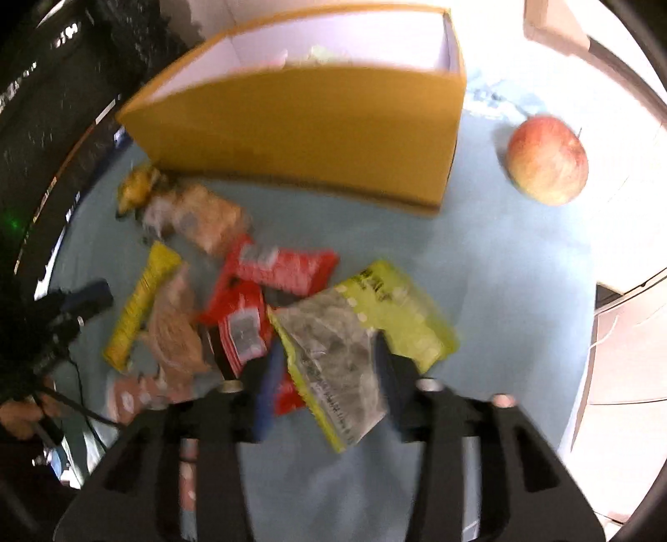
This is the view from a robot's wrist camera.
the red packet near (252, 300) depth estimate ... 15 cm
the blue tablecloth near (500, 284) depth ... 15 cm
